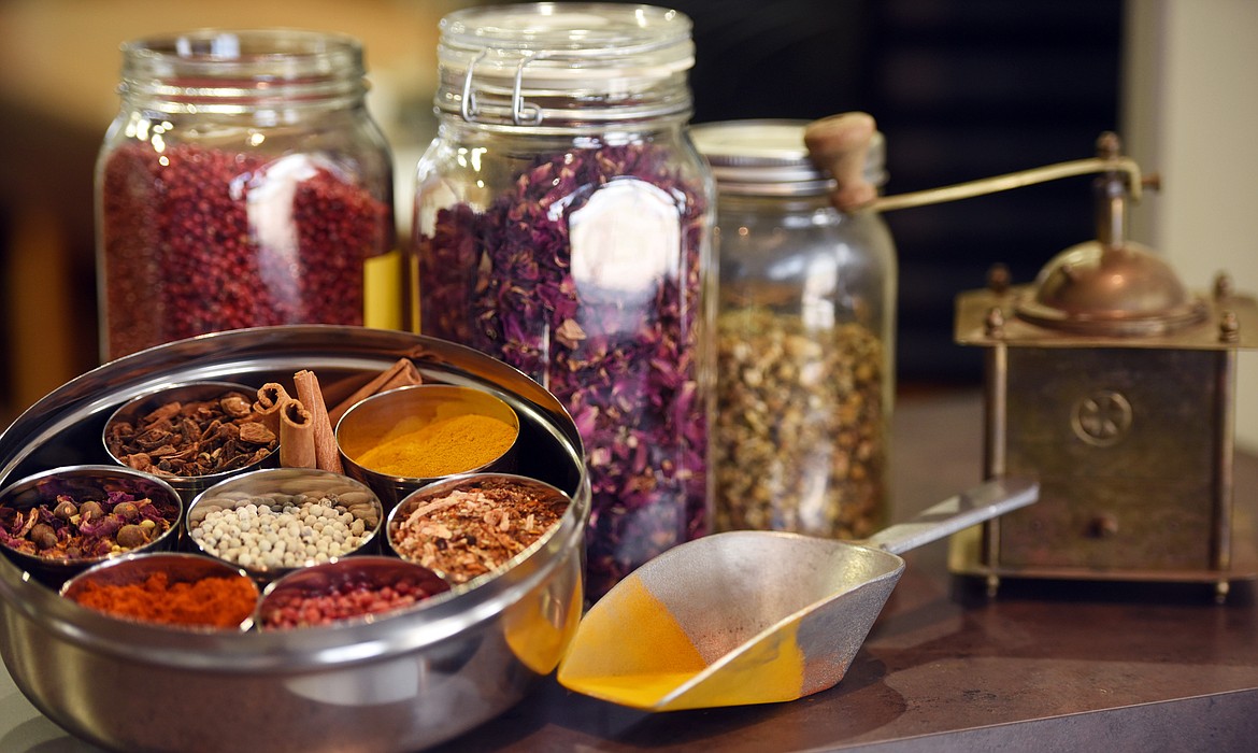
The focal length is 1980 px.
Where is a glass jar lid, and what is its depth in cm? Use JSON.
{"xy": [243, 69], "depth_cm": 86.2}
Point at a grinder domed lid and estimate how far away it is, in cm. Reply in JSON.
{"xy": [1111, 278], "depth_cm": 84.6}
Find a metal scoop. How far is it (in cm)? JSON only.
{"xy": [755, 611], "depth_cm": 79.0}
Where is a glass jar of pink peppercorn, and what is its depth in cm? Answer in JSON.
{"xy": [242, 190], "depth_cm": 84.9}
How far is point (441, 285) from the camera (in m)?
0.827
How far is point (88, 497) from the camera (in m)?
0.753
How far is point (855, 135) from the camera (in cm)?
85.4
